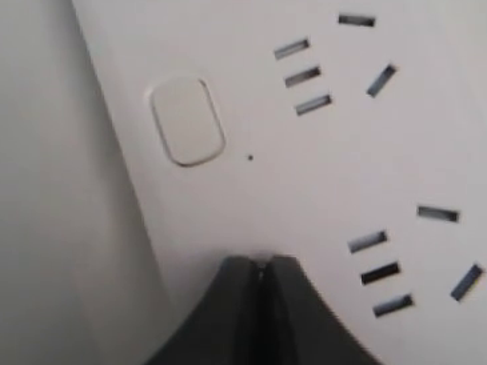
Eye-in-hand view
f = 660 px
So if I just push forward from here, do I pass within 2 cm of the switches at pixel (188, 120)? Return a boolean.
False

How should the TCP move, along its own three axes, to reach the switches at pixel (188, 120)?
1.4 cm left, 3.2 cm up and 3.1 cm forward

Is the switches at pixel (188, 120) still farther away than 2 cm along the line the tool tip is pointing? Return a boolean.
True

